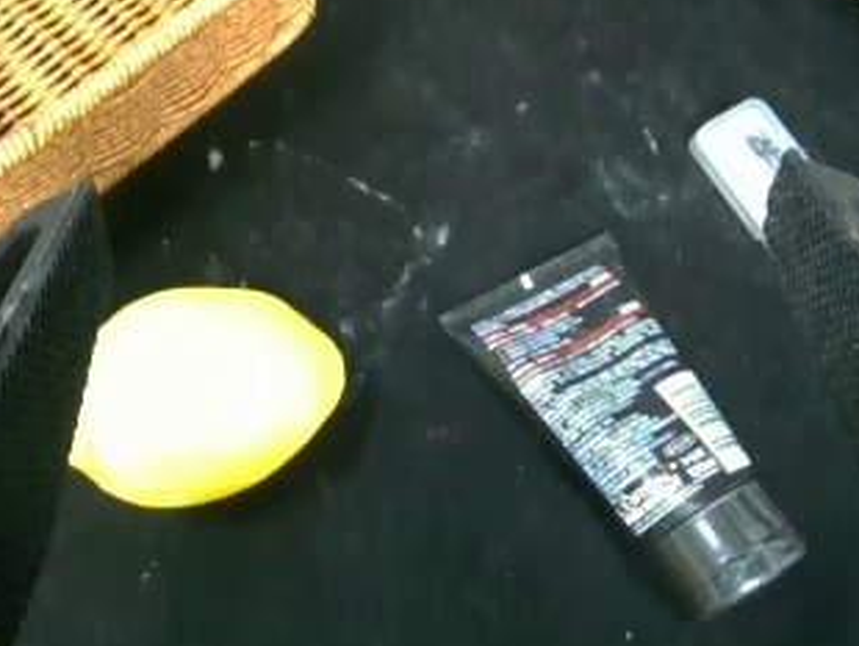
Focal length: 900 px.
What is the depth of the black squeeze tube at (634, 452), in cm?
29.7
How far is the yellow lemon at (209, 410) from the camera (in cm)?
26.5
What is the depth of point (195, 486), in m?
0.258
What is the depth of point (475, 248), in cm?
34.3
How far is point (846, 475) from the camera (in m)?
0.331
